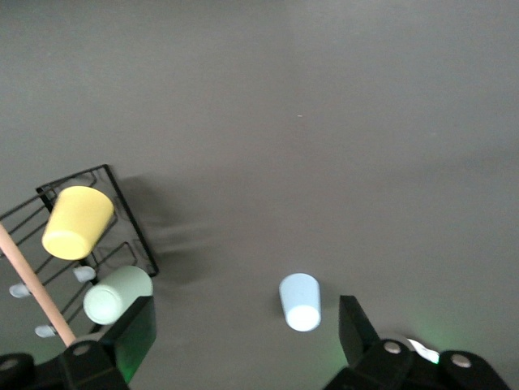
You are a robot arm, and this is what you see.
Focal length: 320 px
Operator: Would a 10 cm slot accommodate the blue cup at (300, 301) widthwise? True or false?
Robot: true
